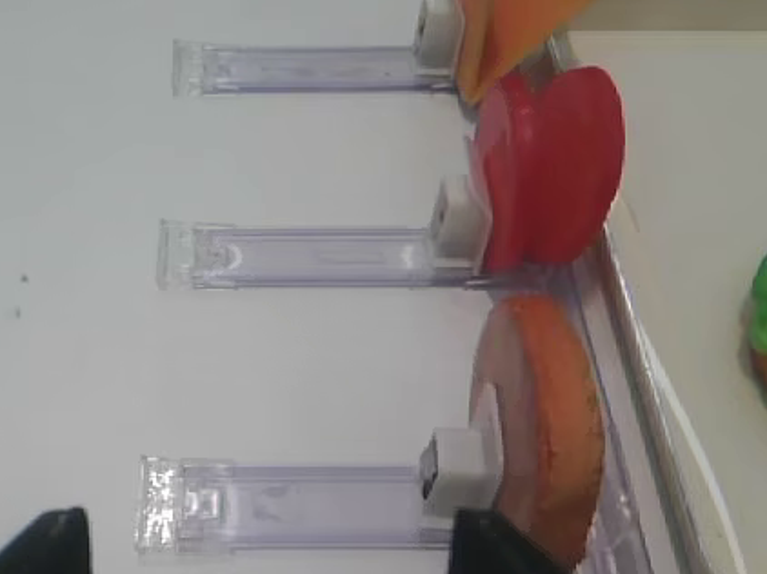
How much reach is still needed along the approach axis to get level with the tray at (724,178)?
334 mm.
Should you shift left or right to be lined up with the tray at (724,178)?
Right.
